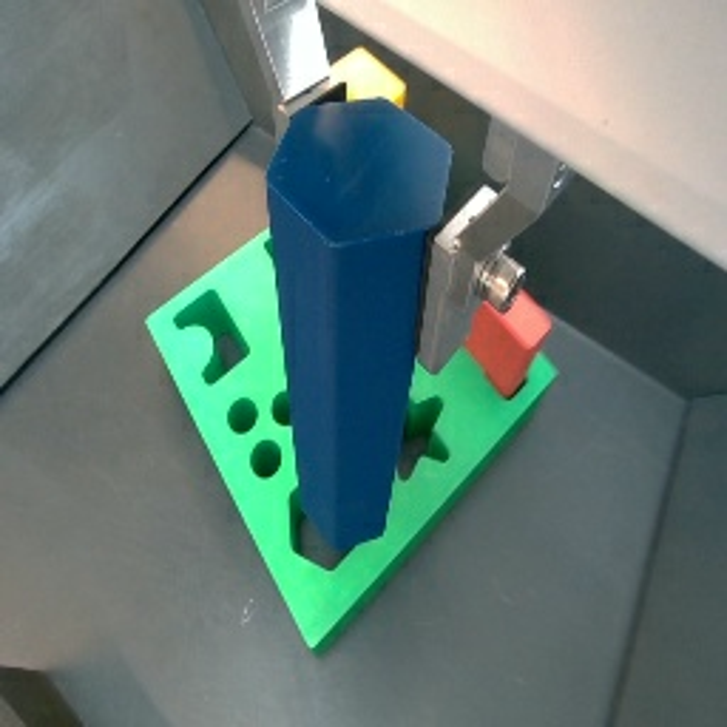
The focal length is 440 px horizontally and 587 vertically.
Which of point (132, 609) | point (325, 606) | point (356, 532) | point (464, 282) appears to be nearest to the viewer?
point (464, 282)

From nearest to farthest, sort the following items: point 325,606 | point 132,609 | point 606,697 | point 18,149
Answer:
point 325,606 → point 606,697 → point 132,609 → point 18,149

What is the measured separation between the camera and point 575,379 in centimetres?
38.7

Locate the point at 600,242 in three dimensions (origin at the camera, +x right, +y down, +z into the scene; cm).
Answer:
(20.2, -7.4, 36.2)

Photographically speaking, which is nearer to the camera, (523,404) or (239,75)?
(523,404)

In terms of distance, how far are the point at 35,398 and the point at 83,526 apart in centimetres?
10.7

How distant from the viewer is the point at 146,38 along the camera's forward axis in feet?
1.47

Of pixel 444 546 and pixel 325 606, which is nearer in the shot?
pixel 325 606

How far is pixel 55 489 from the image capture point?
1.148 feet

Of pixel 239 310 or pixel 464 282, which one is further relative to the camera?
pixel 239 310

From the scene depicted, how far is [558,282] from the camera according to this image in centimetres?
39.9

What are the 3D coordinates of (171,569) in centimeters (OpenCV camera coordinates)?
(-13.6, 11.5, 32.6)

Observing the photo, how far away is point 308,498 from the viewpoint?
20.5 cm

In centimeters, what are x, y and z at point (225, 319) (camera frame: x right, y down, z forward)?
(-11.1, -2.8, 37.9)

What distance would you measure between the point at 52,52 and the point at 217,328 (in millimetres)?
248

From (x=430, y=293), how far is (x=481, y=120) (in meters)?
0.31

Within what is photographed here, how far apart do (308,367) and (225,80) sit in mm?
447

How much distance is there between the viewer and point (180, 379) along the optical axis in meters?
0.33

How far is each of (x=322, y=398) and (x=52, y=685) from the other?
0.29 meters

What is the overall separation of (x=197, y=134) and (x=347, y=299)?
17.06 inches

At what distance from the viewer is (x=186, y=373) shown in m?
0.33

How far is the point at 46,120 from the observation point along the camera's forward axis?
40.0 centimetres

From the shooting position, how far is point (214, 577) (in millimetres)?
324
